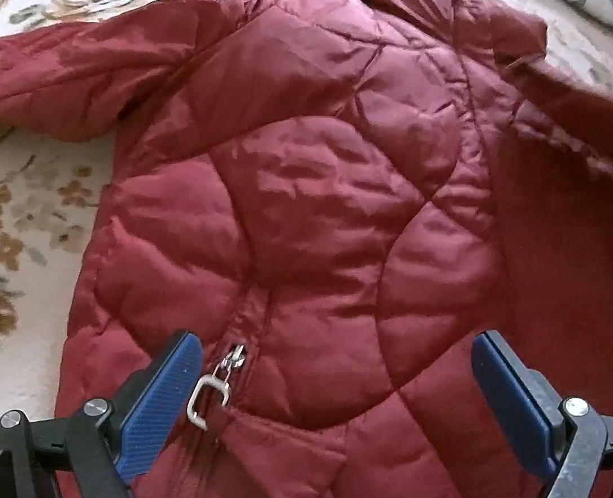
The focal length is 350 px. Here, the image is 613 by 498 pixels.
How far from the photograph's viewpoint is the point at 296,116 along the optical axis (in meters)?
0.177

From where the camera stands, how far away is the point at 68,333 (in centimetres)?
13.2

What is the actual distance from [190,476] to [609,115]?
32.0 centimetres

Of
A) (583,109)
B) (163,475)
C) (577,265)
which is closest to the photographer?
(163,475)

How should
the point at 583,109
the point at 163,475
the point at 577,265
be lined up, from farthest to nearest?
the point at 577,265 > the point at 583,109 > the point at 163,475

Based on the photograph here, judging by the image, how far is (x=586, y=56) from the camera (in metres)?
0.396

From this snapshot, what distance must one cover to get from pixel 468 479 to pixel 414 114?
8.26 inches

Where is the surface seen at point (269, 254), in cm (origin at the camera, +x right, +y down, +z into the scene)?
(-1.8, 0.2, 16.4)

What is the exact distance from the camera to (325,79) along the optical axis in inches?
7.13

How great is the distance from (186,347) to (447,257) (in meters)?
0.136

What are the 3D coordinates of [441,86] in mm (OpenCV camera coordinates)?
(99, -121, 225)

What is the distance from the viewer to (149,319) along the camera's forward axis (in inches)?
5.57

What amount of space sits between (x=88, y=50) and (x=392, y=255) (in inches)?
8.36

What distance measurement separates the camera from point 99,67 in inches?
5.92

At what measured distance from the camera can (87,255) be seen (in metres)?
0.143

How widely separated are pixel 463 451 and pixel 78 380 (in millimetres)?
180

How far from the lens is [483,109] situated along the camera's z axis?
9.37 inches

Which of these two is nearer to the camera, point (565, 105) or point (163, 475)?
point (163, 475)

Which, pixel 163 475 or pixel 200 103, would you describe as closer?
pixel 163 475

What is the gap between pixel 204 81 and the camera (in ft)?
0.536

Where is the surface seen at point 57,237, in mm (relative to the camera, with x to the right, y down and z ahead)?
(-165, -6, 188)

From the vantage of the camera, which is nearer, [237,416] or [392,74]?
[237,416]

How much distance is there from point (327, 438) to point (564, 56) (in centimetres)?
59.5
